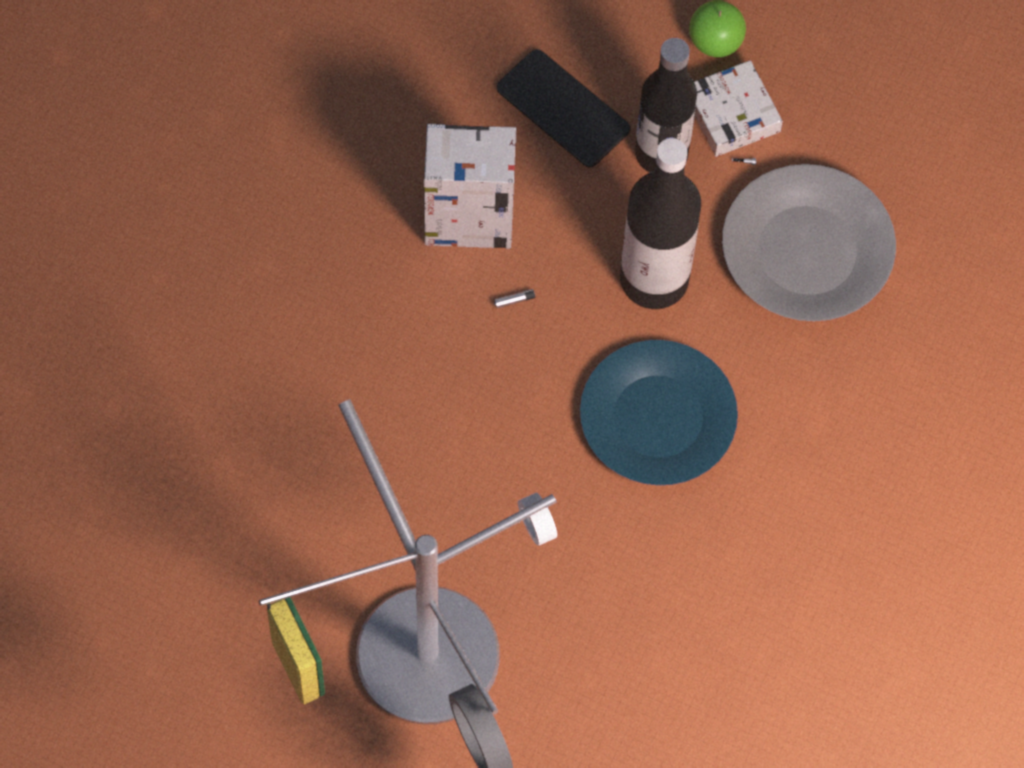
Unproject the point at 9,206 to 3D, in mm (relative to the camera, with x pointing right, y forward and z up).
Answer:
(-553, 3539, 195)

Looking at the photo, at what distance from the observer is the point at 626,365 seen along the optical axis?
3.466m

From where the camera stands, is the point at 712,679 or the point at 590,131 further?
the point at 590,131

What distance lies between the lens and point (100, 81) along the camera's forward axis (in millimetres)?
3603

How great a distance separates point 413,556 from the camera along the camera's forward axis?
3.042 metres

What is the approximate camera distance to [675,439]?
11.289 feet

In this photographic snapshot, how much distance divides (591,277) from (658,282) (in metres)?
0.105

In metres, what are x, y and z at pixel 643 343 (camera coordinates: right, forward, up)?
(0.142, 3.472, 0.044)

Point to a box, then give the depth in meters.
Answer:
(469, 185), 3.392 meters

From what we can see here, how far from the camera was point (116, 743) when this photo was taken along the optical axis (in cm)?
330.2

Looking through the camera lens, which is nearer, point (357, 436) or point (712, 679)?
point (357, 436)

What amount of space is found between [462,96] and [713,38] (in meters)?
0.287

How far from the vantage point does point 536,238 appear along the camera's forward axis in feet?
11.601

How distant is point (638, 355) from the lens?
136.59 inches

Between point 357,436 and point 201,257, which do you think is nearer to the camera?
point 357,436

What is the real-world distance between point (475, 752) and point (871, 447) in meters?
0.581

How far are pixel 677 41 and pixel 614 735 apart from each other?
72.6 centimetres

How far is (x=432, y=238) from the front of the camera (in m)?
3.513
